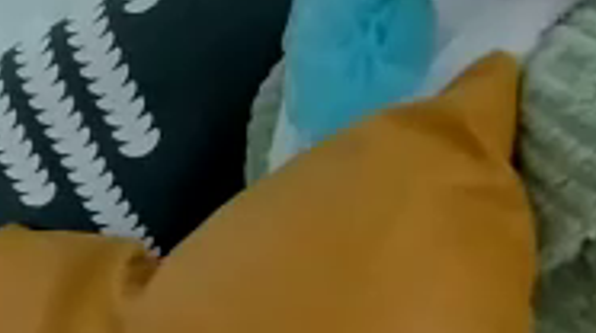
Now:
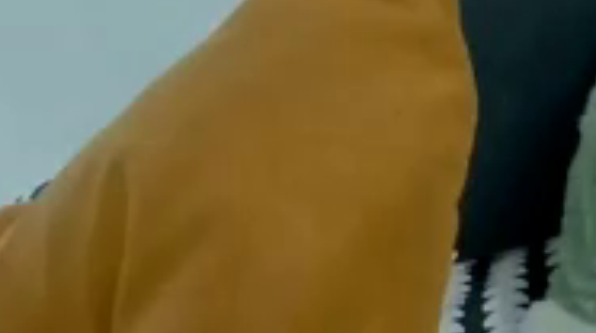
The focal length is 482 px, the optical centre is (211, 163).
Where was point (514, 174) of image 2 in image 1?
[203, 183]
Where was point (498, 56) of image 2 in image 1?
[164, 72]
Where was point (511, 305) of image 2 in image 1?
hidden
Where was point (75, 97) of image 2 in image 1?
out of view
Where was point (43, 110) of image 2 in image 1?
out of view
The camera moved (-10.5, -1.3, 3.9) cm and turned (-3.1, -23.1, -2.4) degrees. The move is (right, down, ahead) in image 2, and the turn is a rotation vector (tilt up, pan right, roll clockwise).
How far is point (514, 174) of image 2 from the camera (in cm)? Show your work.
Same point in image 1: (203, 183)
Lens distortion: too large to triangulate
Depth ≈ 42.6 cm
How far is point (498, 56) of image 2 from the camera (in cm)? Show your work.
Same point in image 1: (164, 72)
Lens distortion: too large to triangulate
Depth ≈ 39.5 cm
